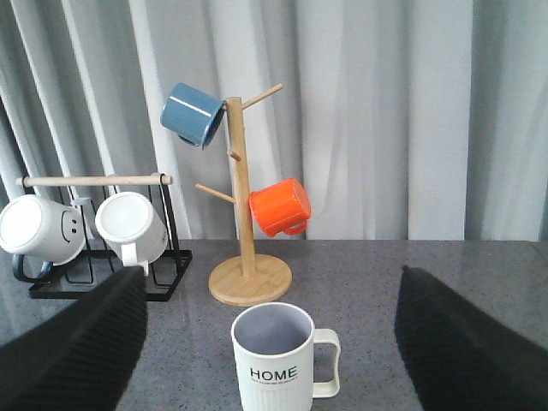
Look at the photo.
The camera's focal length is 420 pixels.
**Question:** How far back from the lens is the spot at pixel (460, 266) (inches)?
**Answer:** 26.3in

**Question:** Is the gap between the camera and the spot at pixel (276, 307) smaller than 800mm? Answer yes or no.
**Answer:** yes

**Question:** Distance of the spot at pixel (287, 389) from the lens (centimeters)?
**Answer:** 40.5cm

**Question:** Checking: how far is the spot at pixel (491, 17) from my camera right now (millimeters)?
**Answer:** 603mm

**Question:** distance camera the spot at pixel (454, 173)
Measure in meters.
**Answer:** 0.685m

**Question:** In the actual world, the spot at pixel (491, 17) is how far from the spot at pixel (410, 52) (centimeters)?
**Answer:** 11.6cm

